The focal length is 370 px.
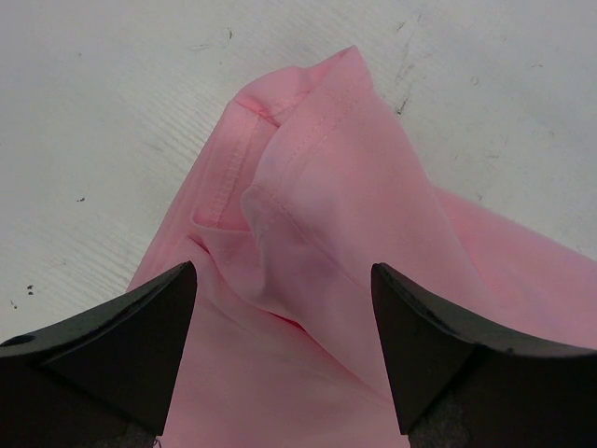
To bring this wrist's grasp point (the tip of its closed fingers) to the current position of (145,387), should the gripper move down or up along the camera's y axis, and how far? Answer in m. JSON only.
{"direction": "down", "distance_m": 0.027}

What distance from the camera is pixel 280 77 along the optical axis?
18.4 cm

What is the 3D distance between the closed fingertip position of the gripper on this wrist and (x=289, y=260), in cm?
2.9

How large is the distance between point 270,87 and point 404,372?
0.143m

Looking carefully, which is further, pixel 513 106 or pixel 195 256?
pixel 513 106

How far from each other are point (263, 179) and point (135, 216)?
67 mm

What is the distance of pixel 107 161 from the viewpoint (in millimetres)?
181

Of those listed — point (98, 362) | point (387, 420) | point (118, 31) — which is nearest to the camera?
point (98, 362)

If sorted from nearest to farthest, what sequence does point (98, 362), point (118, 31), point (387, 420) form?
point (98, 362), point (118, 31), point (387, 420)

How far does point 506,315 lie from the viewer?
0.669 ft

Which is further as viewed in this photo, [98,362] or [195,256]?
[195,256]

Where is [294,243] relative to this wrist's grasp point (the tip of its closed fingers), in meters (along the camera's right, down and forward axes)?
(0.004, -0.010, 0.030)

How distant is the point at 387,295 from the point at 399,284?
1.0 cm

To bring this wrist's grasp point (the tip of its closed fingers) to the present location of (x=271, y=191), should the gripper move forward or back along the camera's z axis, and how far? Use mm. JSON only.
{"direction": "forward", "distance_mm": 29}

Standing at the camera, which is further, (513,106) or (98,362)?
(513,106)

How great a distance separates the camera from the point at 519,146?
0.205m

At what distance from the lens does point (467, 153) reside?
201mm

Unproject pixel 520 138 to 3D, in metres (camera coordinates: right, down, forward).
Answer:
(0.126, -0.050, 0.204)

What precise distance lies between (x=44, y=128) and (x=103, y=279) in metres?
0.079

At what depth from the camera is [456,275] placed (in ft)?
0.638

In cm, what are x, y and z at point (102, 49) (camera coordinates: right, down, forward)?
(-9.5, -8.8, 17.8)

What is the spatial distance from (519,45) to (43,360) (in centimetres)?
25.0

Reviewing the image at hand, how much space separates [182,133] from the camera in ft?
0.603

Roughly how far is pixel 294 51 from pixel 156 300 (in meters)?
0.143

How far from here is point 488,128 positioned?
202 mm

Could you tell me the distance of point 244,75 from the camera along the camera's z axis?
18.6 centimetres

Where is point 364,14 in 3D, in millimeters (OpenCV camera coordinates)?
(36, -112, 191)
